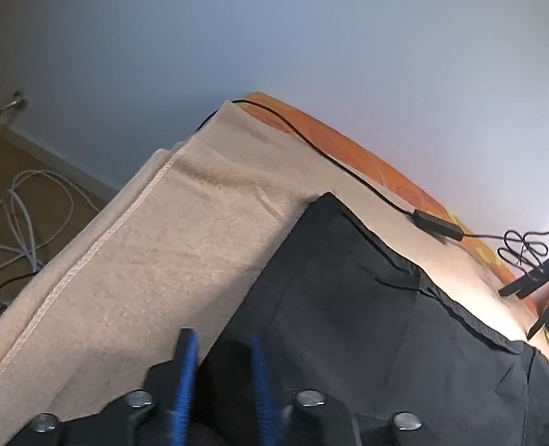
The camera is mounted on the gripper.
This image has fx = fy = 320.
> How far off is the beige blanket at (138,264) from whoever took this picture? (Unit: cm)
14.6 centimetres
> How far off is the spot at (331,384) from whoever took this picture? (Unit: cm)
13.7 centimetres
> How far off is the spot at (241,410) from whoever took this picture? (Unit: cm)
11.0 centimetres
> How far off is the spot at (53,24) from whoever took this picture? (Unit: cm)
34.9 centimetres
